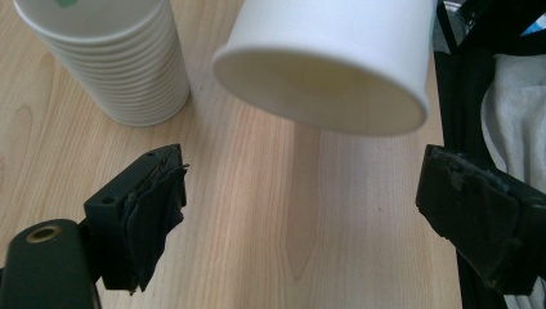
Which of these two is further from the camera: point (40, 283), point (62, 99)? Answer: It would be point (62, 99).
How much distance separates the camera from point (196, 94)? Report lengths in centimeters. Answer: It's about 23.7 cm away.
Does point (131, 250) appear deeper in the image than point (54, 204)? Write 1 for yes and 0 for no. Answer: 0
